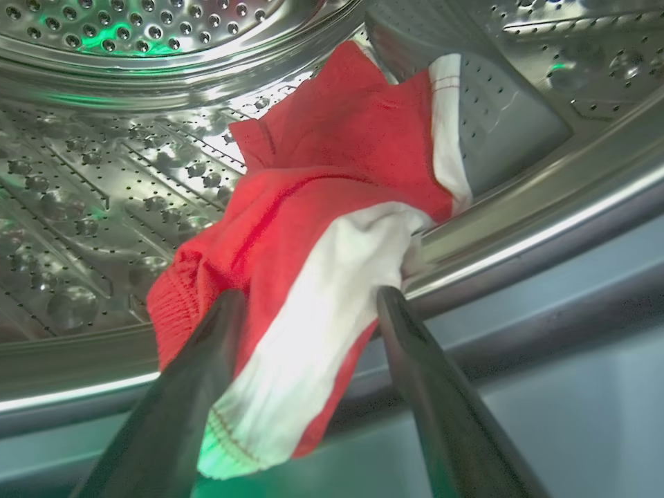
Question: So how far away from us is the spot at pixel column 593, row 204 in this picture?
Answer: The range from the camera to the spot at pixel column 593, row 204 is 3.5 in.

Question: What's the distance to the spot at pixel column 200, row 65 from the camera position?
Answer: The spot at pixel column 200, row 65 sits 12.1 in from the camera.

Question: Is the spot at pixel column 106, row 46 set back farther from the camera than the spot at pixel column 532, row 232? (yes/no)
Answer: yes

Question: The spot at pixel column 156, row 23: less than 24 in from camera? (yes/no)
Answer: yes

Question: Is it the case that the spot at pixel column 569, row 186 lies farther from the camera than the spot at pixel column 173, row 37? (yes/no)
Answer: no

